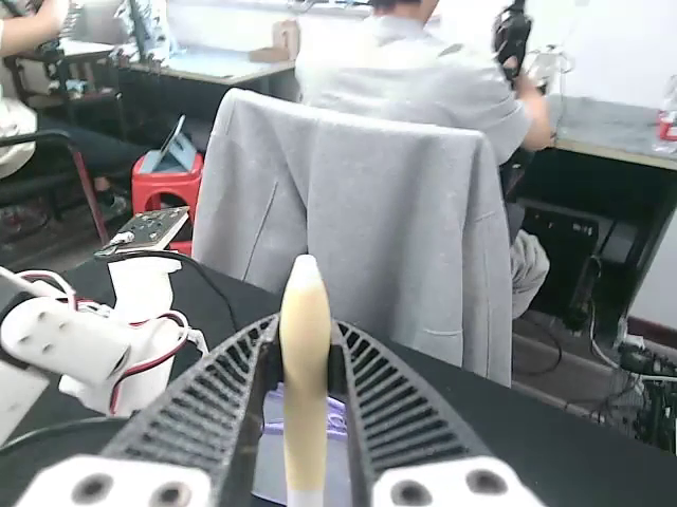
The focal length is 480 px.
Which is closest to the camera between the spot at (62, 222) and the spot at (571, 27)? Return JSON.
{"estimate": "spot at (571, 27)"}

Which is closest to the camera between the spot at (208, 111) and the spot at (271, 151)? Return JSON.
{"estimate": "spot at (271, 151)"}

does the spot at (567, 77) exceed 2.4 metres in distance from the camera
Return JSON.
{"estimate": false}

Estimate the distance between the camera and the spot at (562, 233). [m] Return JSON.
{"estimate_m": 1.49}

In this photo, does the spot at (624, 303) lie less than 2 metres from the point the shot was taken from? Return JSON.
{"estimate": true}

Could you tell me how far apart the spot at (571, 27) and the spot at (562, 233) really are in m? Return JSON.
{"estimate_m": 0.67}

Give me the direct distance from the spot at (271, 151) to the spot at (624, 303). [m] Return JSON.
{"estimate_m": 1.39}

